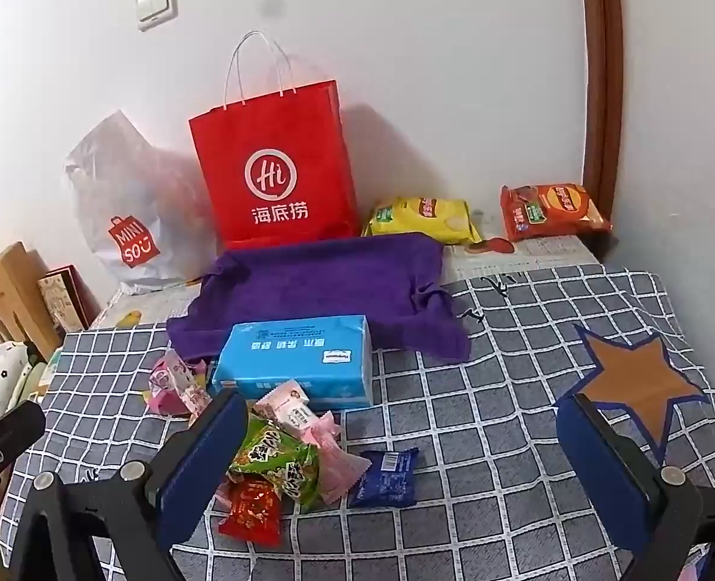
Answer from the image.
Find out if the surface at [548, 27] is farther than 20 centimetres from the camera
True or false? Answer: True
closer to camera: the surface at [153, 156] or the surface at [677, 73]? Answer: the surface at [677, 73]
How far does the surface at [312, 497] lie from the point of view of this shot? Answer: About 26.7 centimetres.
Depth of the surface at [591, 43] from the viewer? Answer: Maybe 44.7 centimetres.
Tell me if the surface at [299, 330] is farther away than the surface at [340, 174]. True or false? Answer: False
